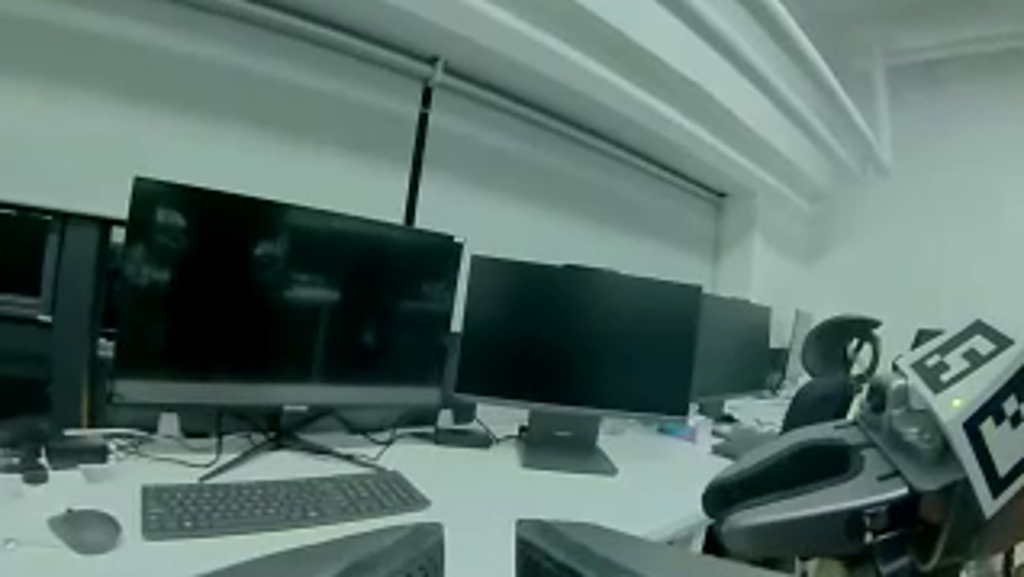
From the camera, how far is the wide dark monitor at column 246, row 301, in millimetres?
Roughly 768 millimetres from the viewpoint.
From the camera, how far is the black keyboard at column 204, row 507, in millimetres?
Roughly 582 millimetres from the viewpoint.
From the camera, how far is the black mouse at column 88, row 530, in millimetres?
Roughly 457 millimetres from the viewpoint.
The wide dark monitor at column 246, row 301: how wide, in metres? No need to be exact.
That'd be about 0.36 metres.
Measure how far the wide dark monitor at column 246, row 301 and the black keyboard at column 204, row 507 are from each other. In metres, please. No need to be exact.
Looks like 0.34 metres.
